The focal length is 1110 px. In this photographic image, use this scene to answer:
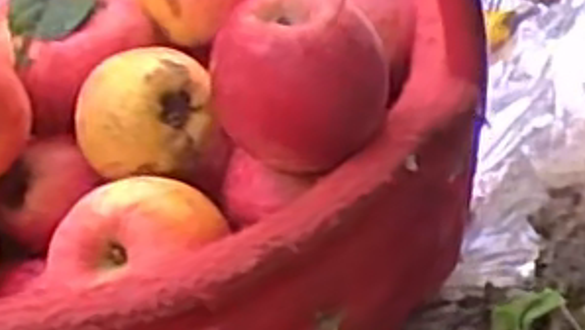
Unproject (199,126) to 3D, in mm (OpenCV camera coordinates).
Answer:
(-39, -16, 467)

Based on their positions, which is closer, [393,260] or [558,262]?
[393,260]

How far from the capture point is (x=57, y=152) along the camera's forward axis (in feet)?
1.623

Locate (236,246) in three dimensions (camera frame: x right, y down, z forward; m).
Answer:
(-0.020, 0.030, 0.406)

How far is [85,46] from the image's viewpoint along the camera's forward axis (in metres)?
0.504

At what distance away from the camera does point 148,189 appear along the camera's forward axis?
43.8 centimetres

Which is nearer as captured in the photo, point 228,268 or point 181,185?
point 228,268

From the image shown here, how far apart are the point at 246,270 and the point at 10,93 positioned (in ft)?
0.453

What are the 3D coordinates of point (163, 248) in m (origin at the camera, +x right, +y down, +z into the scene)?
(-0.048, 0.031, 0.419)

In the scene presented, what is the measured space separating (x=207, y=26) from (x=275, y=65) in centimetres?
9.9

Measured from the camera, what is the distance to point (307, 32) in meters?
0.427

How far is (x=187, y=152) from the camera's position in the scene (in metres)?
0.463

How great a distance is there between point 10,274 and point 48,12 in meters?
0.121

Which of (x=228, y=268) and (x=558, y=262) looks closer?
(x=228, y=268)

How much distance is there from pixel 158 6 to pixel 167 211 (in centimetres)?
13.4

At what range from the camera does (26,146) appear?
48.1cm

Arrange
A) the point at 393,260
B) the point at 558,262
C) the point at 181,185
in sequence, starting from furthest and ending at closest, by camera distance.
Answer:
the point at 558,262, the point at 393,260, the point at 181,185

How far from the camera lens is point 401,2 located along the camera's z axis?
516 mm

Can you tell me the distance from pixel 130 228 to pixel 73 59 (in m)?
0.108

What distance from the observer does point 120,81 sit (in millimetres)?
463

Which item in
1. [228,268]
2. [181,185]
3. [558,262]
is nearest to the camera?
[228,268]

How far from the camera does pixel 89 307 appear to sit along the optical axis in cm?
38.6

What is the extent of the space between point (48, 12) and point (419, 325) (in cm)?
23.8
